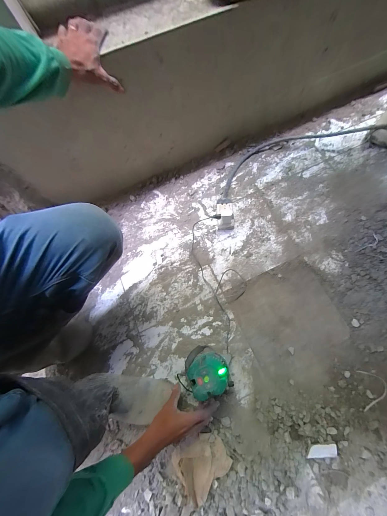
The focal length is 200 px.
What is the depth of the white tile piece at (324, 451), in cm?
50.2
